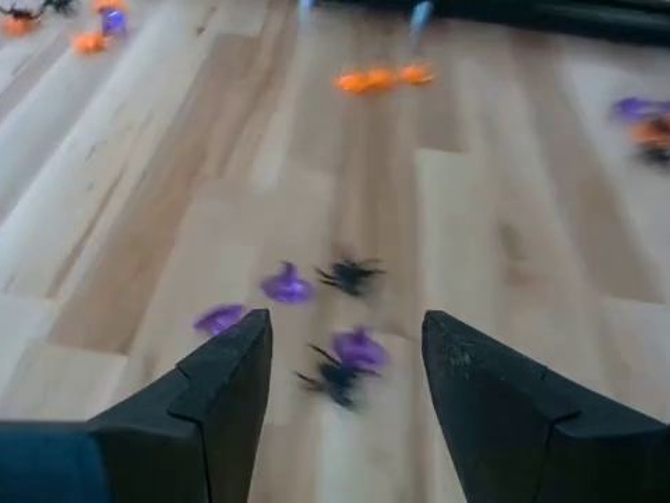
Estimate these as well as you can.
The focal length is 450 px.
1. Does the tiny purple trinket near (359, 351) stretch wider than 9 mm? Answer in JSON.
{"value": true}
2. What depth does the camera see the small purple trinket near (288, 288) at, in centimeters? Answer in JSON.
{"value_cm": 22.5}
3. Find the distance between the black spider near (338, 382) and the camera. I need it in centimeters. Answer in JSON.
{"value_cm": 19.8}
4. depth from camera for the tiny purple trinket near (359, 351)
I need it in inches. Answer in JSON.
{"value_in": 8.2}
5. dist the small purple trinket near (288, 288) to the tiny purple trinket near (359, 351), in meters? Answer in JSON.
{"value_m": 0.047}
